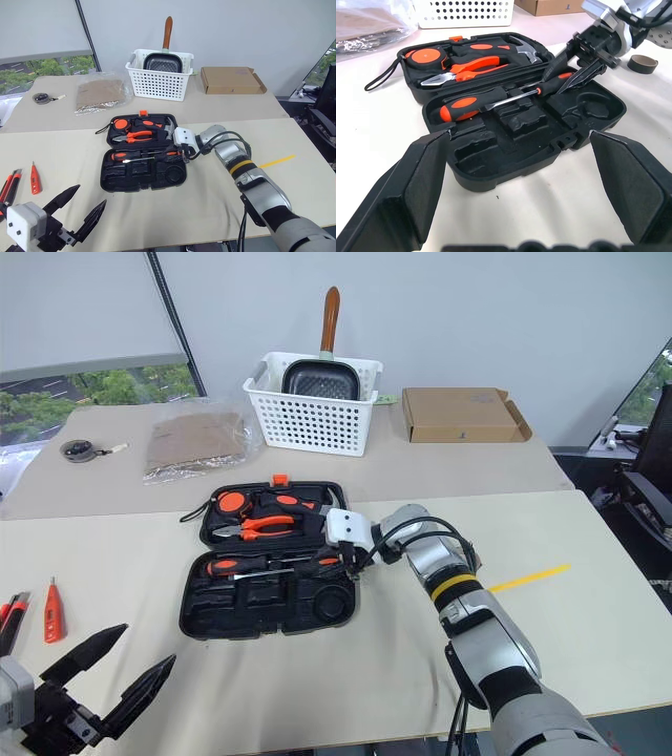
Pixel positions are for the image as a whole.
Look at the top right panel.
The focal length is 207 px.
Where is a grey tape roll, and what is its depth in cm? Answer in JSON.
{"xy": [643, 63], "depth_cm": 39.7}
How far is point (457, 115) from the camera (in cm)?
24.3
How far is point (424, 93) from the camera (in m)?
0.262
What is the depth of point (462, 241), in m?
0.166
